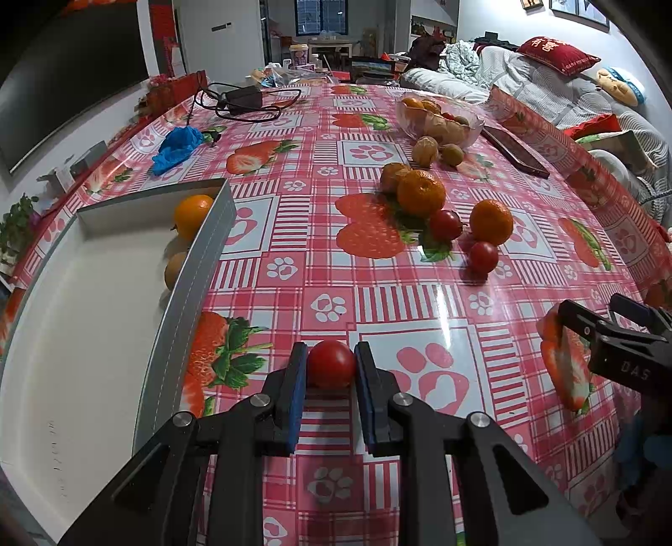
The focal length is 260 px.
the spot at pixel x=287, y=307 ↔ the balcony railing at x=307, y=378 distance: not found
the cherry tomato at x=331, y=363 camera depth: 4.1 inches
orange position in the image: x=192, y=213
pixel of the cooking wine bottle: not in view
